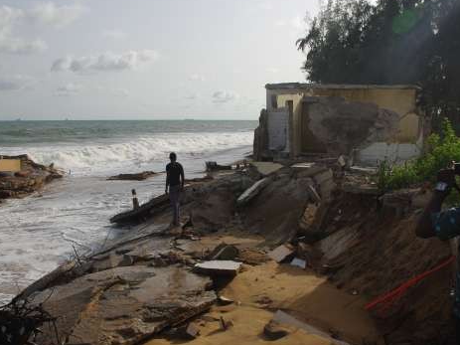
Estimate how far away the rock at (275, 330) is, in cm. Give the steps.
Endpoints: (261, 331), (288, 332)
Actual span ≈ 28.7 cm
Span in pixels = √((288 − 261)² + (332 − 331)²) = 27 px
Focal length ≈ 490 px
Depth = focal length × actual span / span in pixels = 490 × 28.7 / 27 = 520.9 cm
